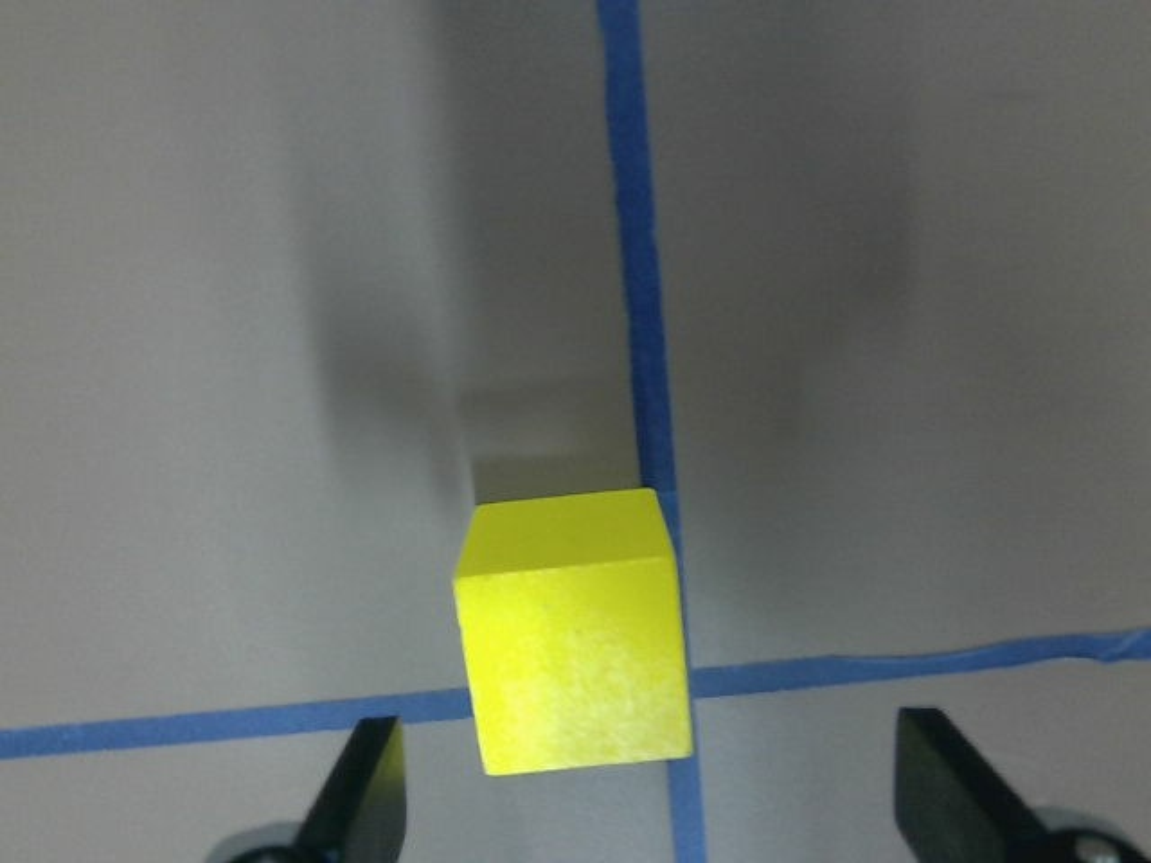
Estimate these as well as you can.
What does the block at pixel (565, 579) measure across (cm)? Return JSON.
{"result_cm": 4.8}
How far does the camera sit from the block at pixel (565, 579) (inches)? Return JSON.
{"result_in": 7.2}
